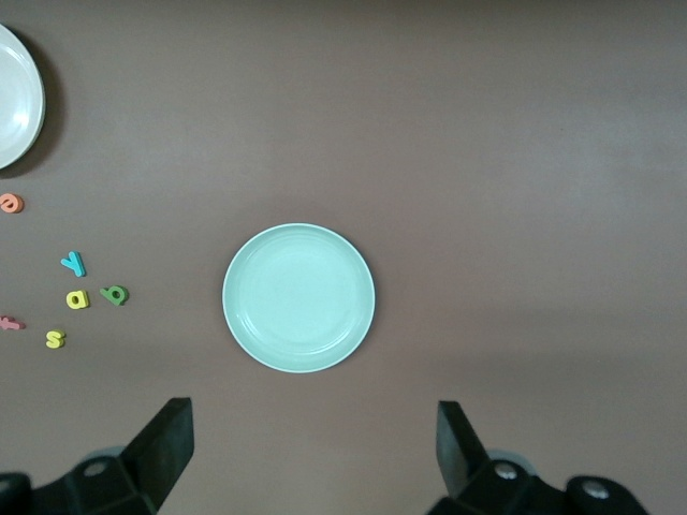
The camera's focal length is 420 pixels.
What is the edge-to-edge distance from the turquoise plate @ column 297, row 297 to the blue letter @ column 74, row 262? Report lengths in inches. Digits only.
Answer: 8
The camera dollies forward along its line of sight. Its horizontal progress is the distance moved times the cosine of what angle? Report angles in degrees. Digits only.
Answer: 83
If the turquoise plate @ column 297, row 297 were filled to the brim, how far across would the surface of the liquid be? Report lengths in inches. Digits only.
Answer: 7
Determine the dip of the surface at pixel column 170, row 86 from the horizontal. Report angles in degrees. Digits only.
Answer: 0
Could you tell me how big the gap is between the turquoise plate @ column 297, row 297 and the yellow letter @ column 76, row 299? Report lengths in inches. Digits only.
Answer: 8
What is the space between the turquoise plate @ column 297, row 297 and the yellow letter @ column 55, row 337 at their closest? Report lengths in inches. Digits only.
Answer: 9
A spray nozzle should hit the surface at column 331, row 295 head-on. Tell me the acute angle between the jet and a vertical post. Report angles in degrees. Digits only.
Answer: 2
